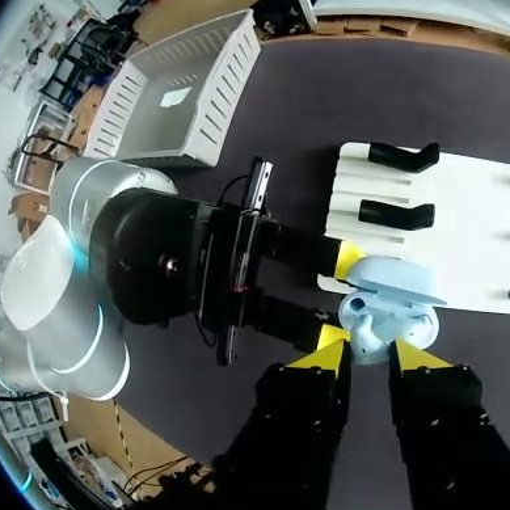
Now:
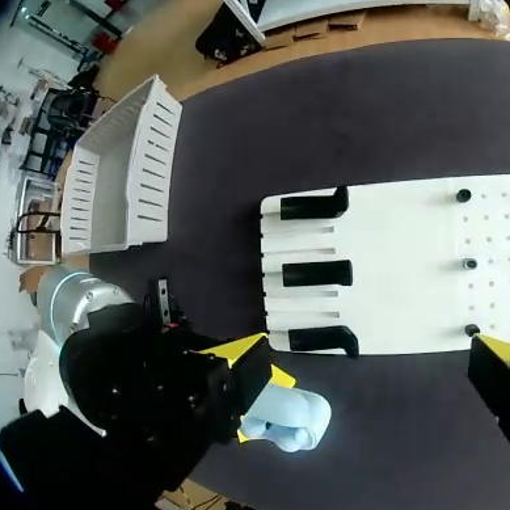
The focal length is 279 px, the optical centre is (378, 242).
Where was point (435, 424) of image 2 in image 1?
hidden
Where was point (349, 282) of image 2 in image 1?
[430, 223]
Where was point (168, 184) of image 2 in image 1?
[231, 113]
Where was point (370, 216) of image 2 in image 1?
[444, 179]
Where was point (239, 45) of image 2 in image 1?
[290, 22]
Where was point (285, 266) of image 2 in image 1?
[364, 202]
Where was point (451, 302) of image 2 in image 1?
[501, 266]
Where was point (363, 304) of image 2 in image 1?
[430, 251]
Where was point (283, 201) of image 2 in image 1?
[374, 145]
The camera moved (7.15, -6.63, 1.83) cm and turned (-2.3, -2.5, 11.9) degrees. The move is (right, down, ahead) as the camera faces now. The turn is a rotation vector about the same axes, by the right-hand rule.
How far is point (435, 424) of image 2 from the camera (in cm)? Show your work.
In image 1: hidden, so can't triangulate
Estimated depth ≈ 23.7 cm
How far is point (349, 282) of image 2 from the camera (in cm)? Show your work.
In image 1: (430, 223)
Lens distortion: small
With the camera's turn undone = (430, 223) rotated by (2.3, 2.5, -11.9) degrees = (437, 200)
Shift in x = 437 - 349 = 88 px
Pixels from centre = 437 - 378 = 59 px
Depth = (focal length × move right - pixels from centre × move ahead) / shift = (279 × 7.15 - 59 × 1.83) / 88 = (1994.85 - 107.97) / 88 = 1886.88 / 88 = 21.4 cm
